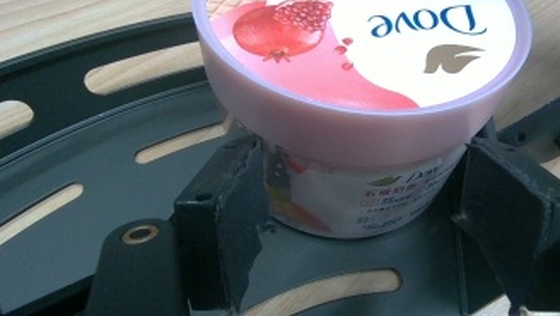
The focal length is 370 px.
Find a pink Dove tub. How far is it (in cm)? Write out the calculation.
Location: (364, 40)
Endpoints: (215, 92), (502, 92)
Size in pixels = 502 - 215 = 287 px
Actual size ~ 7.4 cm
Depth = focal length * actual size / size in pixels = 370 * 7.4 / 287 = 9.5 cm
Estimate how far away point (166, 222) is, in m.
0.069
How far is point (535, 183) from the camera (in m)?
0.076
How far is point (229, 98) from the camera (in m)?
0.097
